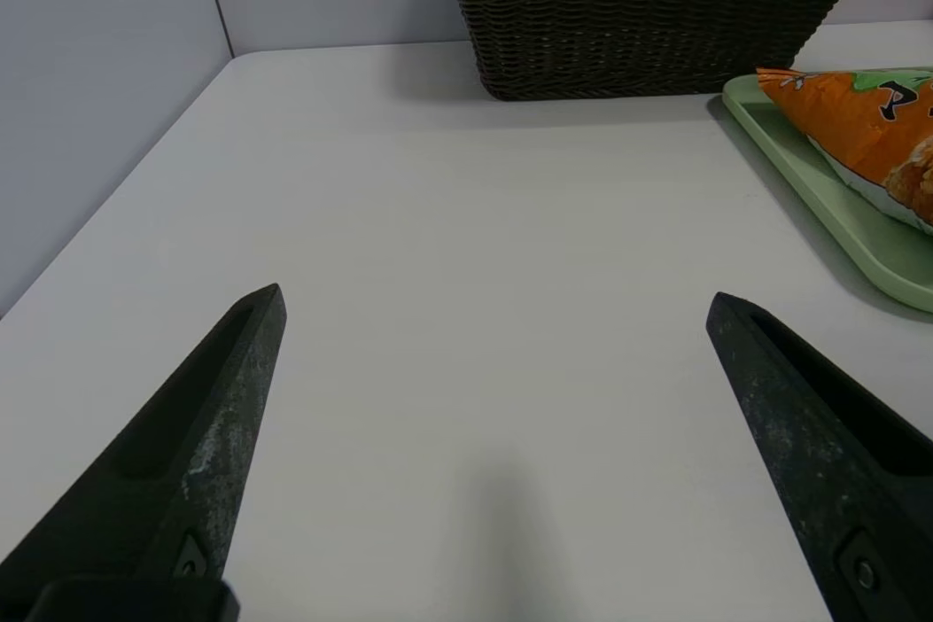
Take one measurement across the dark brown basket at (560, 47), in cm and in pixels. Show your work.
True size ≈ 23.7 cm
Edges: (475, 50), (798, 50)
Size in the image = 798 - 475 = 323 px
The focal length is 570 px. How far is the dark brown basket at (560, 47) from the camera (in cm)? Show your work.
Distance = focal length * true size / size in the image = 570 * 23.7 / 323 = 41.8 cm
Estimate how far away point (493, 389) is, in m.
0.235
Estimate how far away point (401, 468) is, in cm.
21.0
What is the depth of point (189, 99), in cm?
50.4
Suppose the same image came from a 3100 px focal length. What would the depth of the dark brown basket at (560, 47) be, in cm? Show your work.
Distance = focal length * true size / size in the image = 3100 * 23.7 / 323 = 227.5 cm
